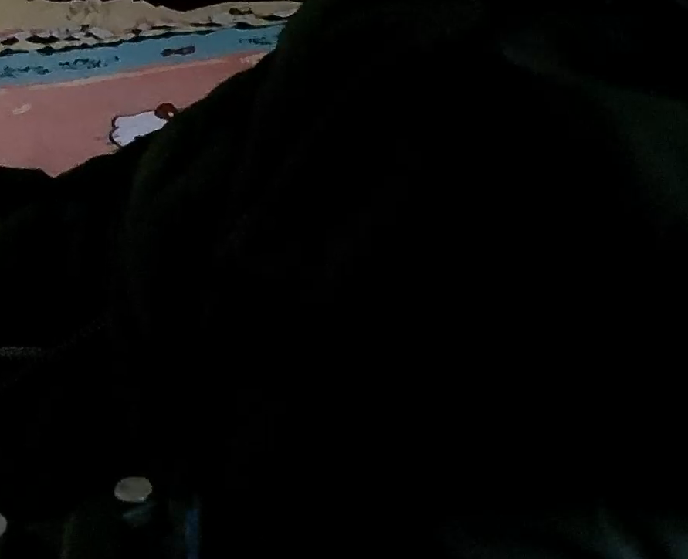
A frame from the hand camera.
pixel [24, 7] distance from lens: 93.8 cm
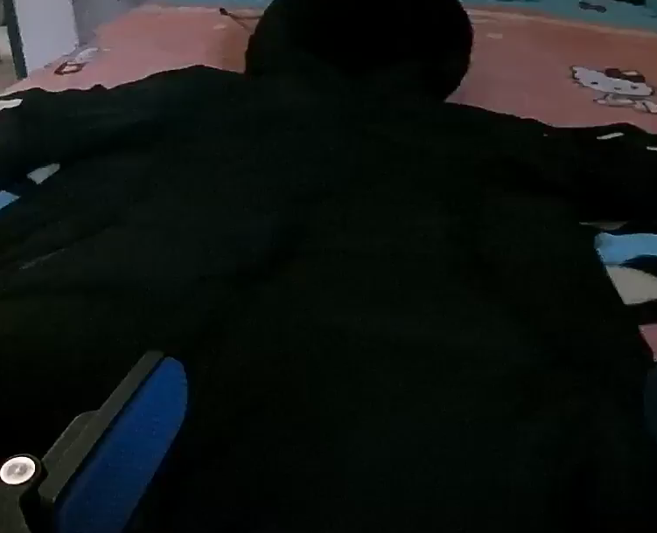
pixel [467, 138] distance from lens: 52.2 cm
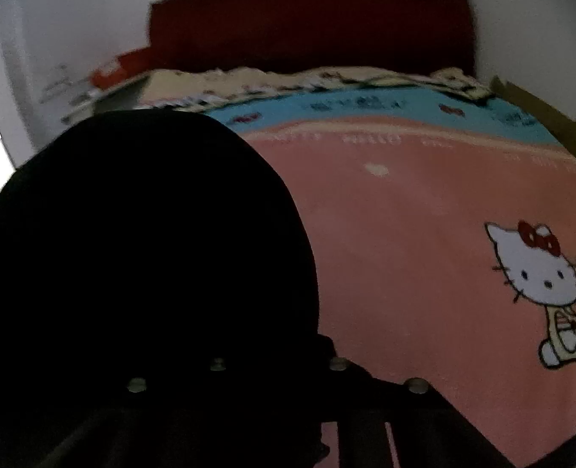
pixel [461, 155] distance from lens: 39.0 cm
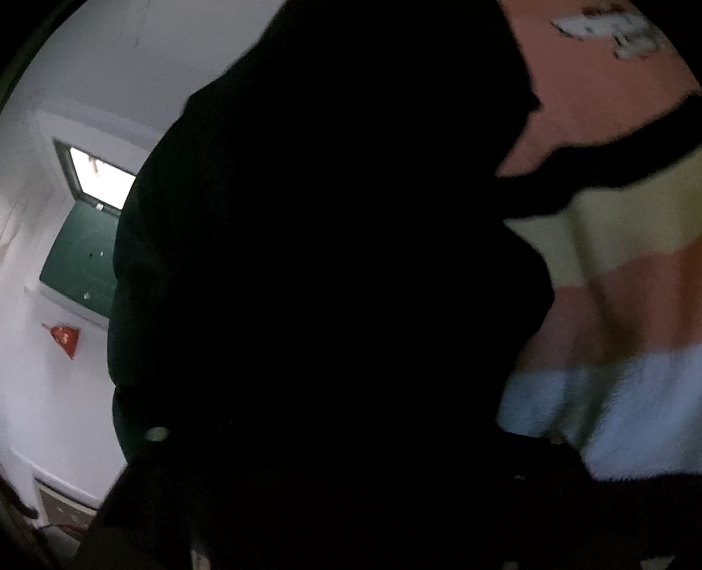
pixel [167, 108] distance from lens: 87.5 cm
